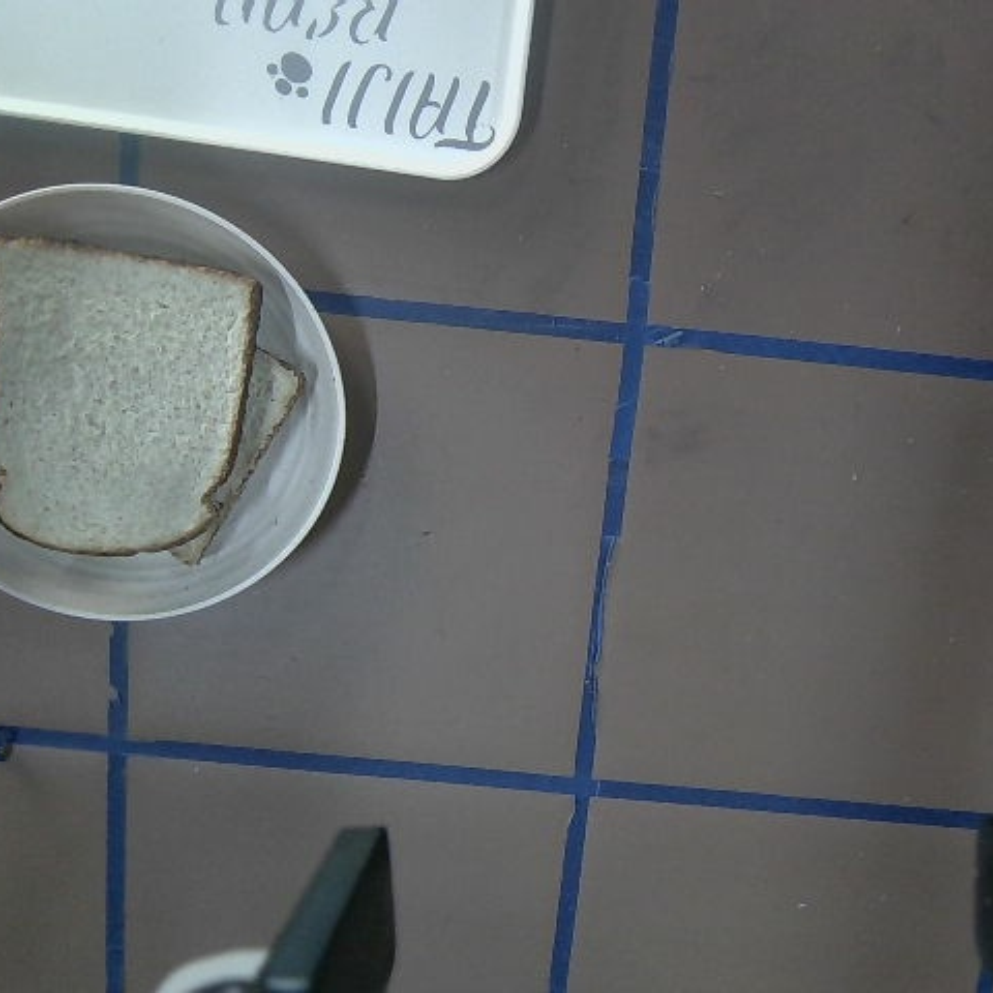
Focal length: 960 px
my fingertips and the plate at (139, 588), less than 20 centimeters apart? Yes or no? no
